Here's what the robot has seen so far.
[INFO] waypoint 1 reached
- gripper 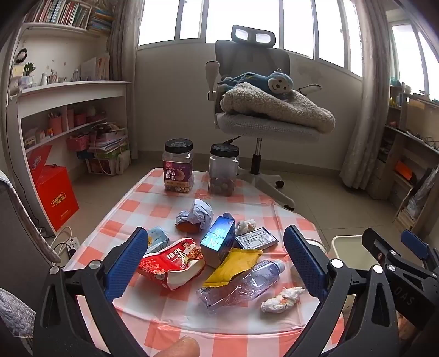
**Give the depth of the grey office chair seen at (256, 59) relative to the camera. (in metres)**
It's 0.911 m away.

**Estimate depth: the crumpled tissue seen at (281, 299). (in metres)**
Approximately 0.232 m.

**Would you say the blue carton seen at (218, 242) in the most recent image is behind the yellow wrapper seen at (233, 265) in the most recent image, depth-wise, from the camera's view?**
Yes.

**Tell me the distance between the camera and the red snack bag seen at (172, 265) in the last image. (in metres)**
Close to 0.282 m.

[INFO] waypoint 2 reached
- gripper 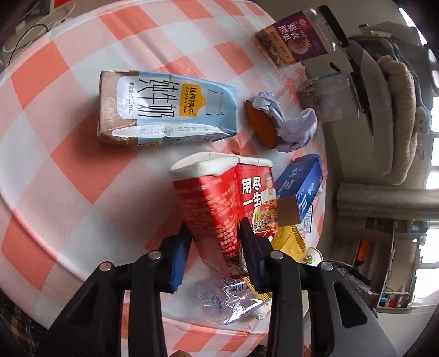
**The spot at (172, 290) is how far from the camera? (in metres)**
Maybe 0.064 m.

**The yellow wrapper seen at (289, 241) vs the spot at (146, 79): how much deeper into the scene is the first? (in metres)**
By about 0.102 m.

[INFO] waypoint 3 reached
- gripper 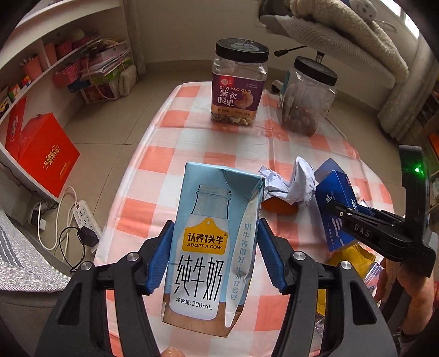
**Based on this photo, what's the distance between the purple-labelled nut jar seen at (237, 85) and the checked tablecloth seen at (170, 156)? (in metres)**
I'd say 0.174 m.

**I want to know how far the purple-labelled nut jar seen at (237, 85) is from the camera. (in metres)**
It's about 0.257 m away.

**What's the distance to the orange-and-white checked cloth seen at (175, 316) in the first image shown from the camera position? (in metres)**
It's about 0.221 m away.

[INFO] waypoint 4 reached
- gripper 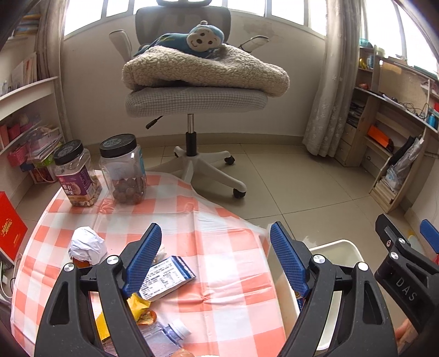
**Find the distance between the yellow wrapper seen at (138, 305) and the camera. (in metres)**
Depth: 0.187 m.

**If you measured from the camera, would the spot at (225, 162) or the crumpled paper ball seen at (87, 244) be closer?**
The crumpled paper ball seen at (87, 244), it seems.

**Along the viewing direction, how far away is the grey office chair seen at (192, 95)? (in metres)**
The grey office chair seen at (192, 95) sits about 0.402 m away.

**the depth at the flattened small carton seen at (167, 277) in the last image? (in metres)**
The camera is 0.241 m from the flattened small carton seen at (167, 277) in the last image.

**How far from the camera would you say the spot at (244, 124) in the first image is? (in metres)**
Around 0.591 m.

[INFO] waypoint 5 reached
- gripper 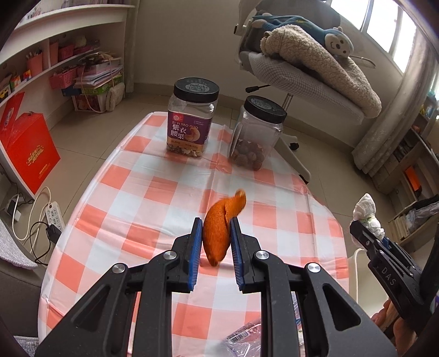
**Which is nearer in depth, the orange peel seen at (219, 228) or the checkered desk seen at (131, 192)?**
The orange peel is closer.

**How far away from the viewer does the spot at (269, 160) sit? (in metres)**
I'd say 0.462 m.

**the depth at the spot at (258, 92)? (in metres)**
1.089 m from the camera.

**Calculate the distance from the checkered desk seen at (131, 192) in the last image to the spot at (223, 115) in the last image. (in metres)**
About 0.956 m.

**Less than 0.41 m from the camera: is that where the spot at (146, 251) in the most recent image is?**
Yes.

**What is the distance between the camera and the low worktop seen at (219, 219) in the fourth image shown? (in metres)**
The depth is 0.377 m.

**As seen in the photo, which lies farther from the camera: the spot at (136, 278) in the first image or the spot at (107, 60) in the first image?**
The spot at (107, 60) in the first image is the more distant one.

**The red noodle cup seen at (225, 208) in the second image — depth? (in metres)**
0.090 m from the camera.

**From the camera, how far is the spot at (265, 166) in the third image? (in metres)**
That's 0.289 m.

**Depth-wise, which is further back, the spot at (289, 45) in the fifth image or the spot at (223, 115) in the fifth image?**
The farther one is the spot at (223, 115) in the fifth image.

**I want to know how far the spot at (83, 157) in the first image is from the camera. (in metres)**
It's about 1.094 m away.

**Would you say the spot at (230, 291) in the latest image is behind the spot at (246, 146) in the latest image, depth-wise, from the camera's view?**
No.

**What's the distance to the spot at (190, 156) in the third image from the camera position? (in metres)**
Roughly 0.298 m.

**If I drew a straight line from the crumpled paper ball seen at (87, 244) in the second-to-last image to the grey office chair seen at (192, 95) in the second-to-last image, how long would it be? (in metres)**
It's about 0.417 m.

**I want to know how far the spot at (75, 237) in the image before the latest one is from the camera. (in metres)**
Depth: 0.213 m.

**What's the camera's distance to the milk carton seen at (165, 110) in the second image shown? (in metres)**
Its depth is about 0.119 m.

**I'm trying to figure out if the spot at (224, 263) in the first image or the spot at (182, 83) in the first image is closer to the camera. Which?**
The spot at (224, 263) in the first image is closer to the camera.

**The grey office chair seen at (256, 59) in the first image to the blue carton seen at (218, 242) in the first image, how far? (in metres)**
That's roughly 1.151 m.

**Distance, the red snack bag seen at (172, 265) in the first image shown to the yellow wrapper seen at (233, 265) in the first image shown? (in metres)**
0.114 m

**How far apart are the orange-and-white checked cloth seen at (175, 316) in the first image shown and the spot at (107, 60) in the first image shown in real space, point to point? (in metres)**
It comes to 1.678 m.

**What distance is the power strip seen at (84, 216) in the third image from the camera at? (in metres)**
It's about 0.455 m away.

